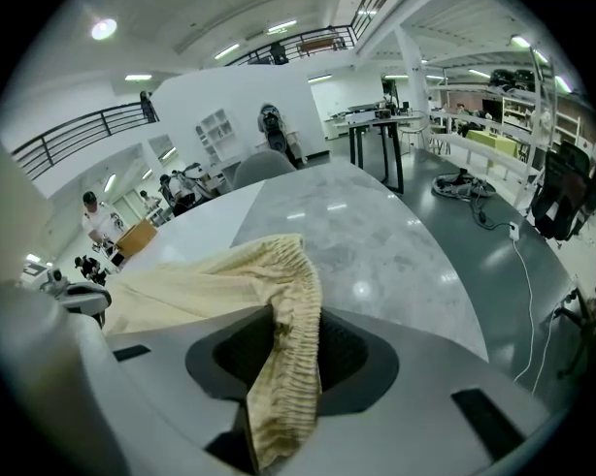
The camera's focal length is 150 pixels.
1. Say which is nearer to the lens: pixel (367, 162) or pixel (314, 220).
Pixel (314, 220)
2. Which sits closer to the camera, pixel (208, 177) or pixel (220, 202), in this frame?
Pixel (220, 202)
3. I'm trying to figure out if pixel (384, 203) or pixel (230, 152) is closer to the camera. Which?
Pixel (384, 203)
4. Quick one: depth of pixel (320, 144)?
10 feet
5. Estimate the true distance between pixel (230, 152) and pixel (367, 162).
10 feet
